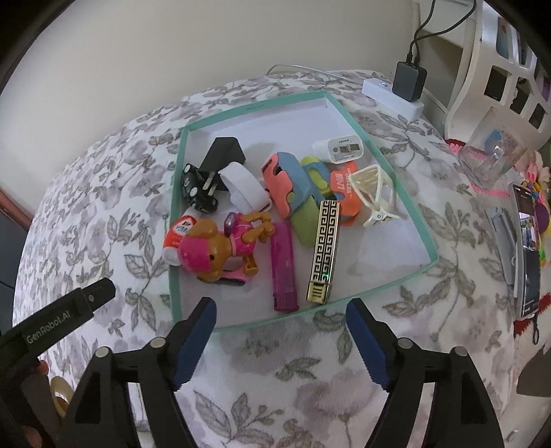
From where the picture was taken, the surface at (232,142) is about 8 inches away.
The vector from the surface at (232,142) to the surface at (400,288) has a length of 9 inches.
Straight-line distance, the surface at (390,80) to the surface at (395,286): 18 inches.
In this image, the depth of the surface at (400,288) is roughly 7 inches.
